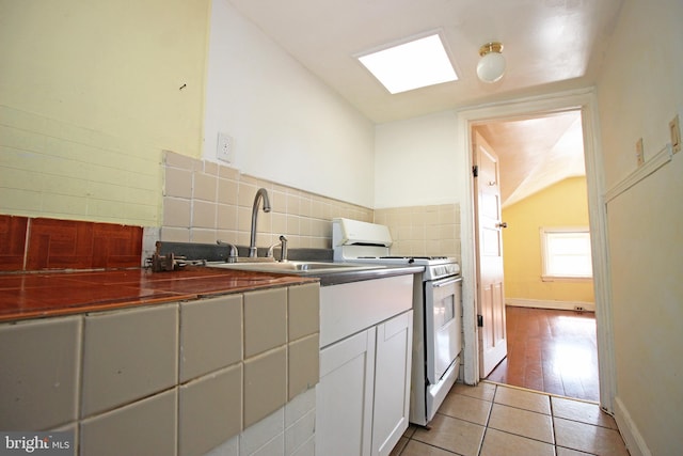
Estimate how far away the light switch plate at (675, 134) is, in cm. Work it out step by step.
Endpoints: (673, 117), (678, 152)
True size ≈ 11.1 cm
Size in pixels = √((678 − 673)² + (152 − 117)²) = 35 px
Focal length ≈ 310 px
Depth = focal length × true size / size in pixels = 310 × 11.1 / 35 = 98.3 cm
